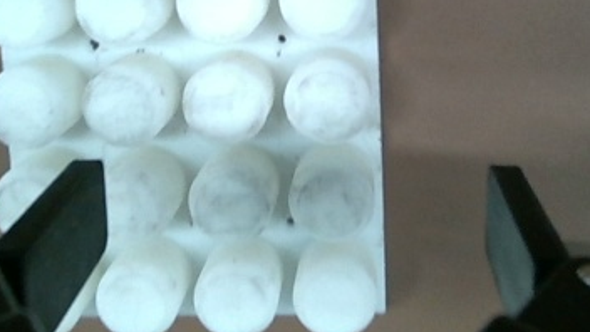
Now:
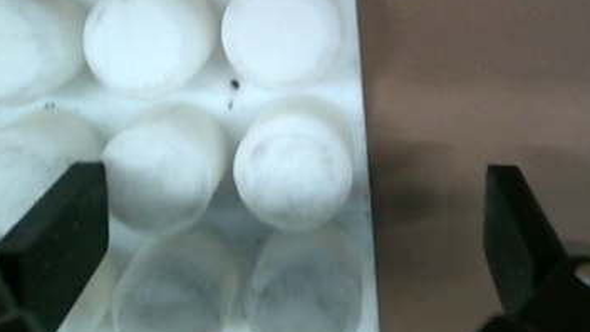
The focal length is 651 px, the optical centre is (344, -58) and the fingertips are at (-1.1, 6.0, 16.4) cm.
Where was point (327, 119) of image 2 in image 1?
[354, 64]
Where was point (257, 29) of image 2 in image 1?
out of view
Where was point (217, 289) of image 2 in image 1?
[267, 187]
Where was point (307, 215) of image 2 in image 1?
[337, 132]
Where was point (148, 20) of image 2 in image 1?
out of view
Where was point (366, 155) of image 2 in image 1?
[380, 94]
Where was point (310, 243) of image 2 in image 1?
[339, 153]
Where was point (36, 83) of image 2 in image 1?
[141, 29]
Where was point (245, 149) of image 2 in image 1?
[293, 82]
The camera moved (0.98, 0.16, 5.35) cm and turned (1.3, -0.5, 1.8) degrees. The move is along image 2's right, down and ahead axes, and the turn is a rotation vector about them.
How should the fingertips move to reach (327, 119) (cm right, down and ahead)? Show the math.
Same point in image 1: (354, 64)
Lens distortion: small
With the camera's turn undone = (354, 64) rotated by (-1.3, 0.5, -1.8) degrees = (364, 79)
Shift in y = 79 − 119 = -40 px
Pixels from centre = 79 − (-58) = 137 px
Depth = (focal length × move down − pixels from centre × move ahead) / shift = (651 × 0.16 − 137 × 5.35) / (-40) = (104.16 − 732.95) / (-40) = -628.79 / (-40) = 15.7 cm
Right of the camera = (x − centre x) × depth / focal length = (327 − 344) × 15.7 / 651 = -0.4 cm
Down from the camera = (y − centre y) × depth / focal length = (119 − (-58)) × 15.7 / 651 = 4.3 cm
Offset = (right, down, depth) − fingertips = (-0.4, 4.3, 15.7) − (-1.1, 6.0, 16.4) = (0.7, -1.7, -0.7) cm
Is that point where the fingertips would close? maybe
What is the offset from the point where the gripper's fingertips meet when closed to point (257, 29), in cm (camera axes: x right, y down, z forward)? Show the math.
Same point in image 1: out of view, so can't triangulate
Depth ≈ 14.5 cm
Right of the camera = (x − centre x) × depth / focal length = (257 − 344) × 14.5 / 651 = -1.9 cm
Down from the camera = (y − centre y) × depth / focal length = (29 − (-58)) × 14.5 / 651 = 1.9 cm
Offset = (right, down, depth) − fingertips = (-1.9, 1.9, 14.5) − (-1.1, 6.0, 16.4) = (-0.8, -4.1, -1.9) cm
Is that point where the fingertips would close? no
